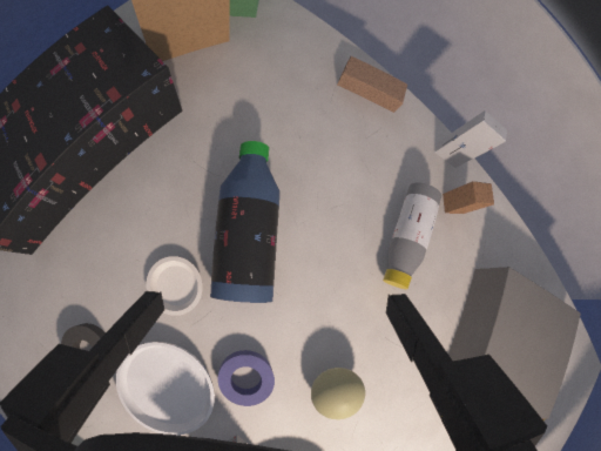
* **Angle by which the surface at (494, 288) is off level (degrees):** 90
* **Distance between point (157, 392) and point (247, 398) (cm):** 9.9
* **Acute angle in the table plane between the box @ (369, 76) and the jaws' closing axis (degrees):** 21
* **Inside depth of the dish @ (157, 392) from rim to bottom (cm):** 1.4
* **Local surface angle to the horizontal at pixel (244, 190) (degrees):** 9
